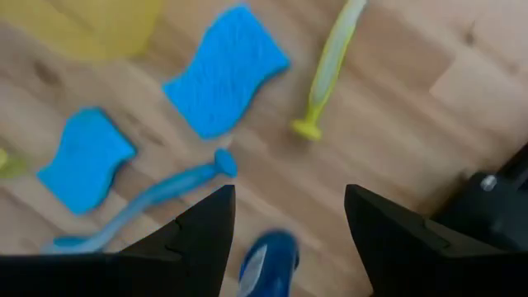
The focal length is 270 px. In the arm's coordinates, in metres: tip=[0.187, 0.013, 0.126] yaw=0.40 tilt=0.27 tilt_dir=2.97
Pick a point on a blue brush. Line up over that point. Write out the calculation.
Blue brush: pixel (148, 202)
Spot straight below the gripper: (315, 140)
Offset right in the image: about -0.170 m
Offset up in the image: about -0.075 m
Image right, in the arm's axes = (cos(yaw), sin(yaw)) = (cos(0.40), sin(0.40)) = (0.921, 0.389)
Image up, in the arm's axes = (-sin(yaw), cos(yaw)) = (-0.389, 0.921)
Move = offset right * image right + offset up * image up = -0.170 * (0.921, 0.389) + (-0.075) * (-0.389, 0.921) = (-0.127, -0.135) m
New position = tip + move = (0.187, 0.013) + (-0.127, -0.135) = (0.060, -0.122) m
Distance to move = sqrt((-0.127)^2 + (-0.135)^2) = 0.185 m
Lined up before moving (within 0.02 m)? 0.185 >= 0.02, so no
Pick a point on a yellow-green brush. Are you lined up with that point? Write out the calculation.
Yellow-green brush: pixel (331, 67)
Spot straight below the gripper: (315, 140)
Offset right in the image: about 0.009 m
Offset up in the image: about 0.059 m
Image right, in the arm's axes = (cos(yaw), sin(yaw)) = (cos(0.40), sin(0.40)) = (0.921, 0.389)
Image up, in the arm's axes = (-sin(yaw), cos(yaw)) = (-0.389, 0.921)
Move = offset right * image right + offset up * image up = 0.009 * (0.921, 0.389) + 0.059 * (-0.389, 0.921) = (-0.015, 0.058) m
New position = tip + move = (0.187, 0.013) + (-0.015, 0.058) = (0.172, 0.071) m
Distance to move = sqrt((-0.015)^2 + 0.058^2) = 0.060 m
Lined up (within 0.02 m)? 0.060 >= 0.02, so no
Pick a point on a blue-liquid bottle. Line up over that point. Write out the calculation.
Blue-liquid bottle: pixel (268, 263)
Spot straight below the gripper: (315, 140)
Offset right in the image: about -0.034 m
Offset up in the image: about -0.105 m
Image right, in the arm's axes = (cos(yaw), sin(yaw)) = (cos(0.40), sin(0.40)) = (0.921, 0.389)
Image up, in the arm's axes = (-sin(yaw), cos(yaw)) = (-0.389, 0.921)
Move = offset right * image right + offset up * image up = -0.034 * (0.921, 0.389) + (-0.105) * (-0.389, 0.921) = (0.010, -0.110) m
New position = tip + move = (0.187, 0.013) + (0.010, -0.110) = (0.197, -0.097) m
Distance to move = sqrt(0.010^2 + (-0.110)^2) = 0.110 m
Lined up before moving (within 0.02 m)? 0.110 >= 0.02, so no
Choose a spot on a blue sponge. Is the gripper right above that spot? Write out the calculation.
Blue sponge: pixel (227, 70)
Spot straight below the gripper: (315, 140)
Offset right in the image: about -0.078 m
Offset up in the image: about 0.057 m
Image right, in the arm's axes = (cos(yaw), sin(yaw)) = (cos(0.40), sin(0.40)) = (0.921, 0.389)
Image up, in the arm's axes = (-sin(yaw), cos(yaw)) = (-0.389, 0.921)
Move = offset right * image right + offset up * image up = -0.078 * (0.921, 0.389) + 0.057 * (-0.389, 0.921) = (-0.094, 0.022) m
New position = tip + move = (0.187, 0.013) + (-0.094, 0.022) = (0.093, 0.035) m
Distance to move = sqrt((-0.094)^2 + 0.022^2) = 0.097 m
Lined up (within 0.02 m)? 0.097 >= 0.02, so no
